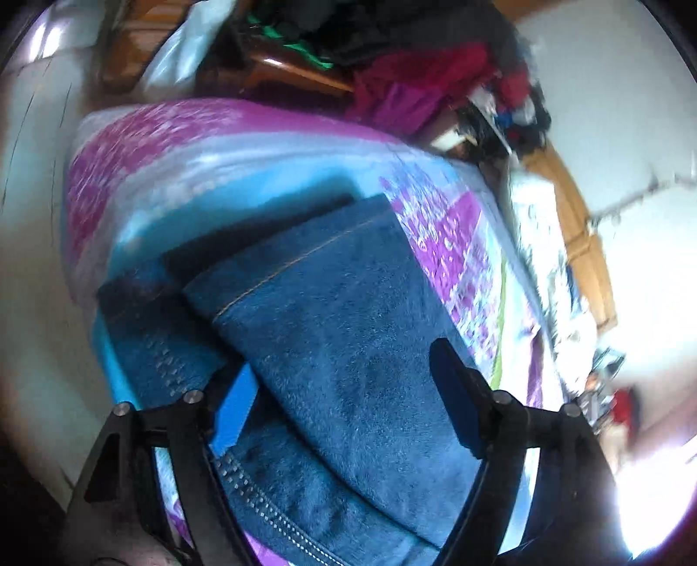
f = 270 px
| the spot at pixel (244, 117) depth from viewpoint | 173 mm |
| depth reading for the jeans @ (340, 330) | 148 mm |
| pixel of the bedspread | (183, 165) |
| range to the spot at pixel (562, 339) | 1043 mm |
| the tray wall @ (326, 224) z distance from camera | Not in the image |
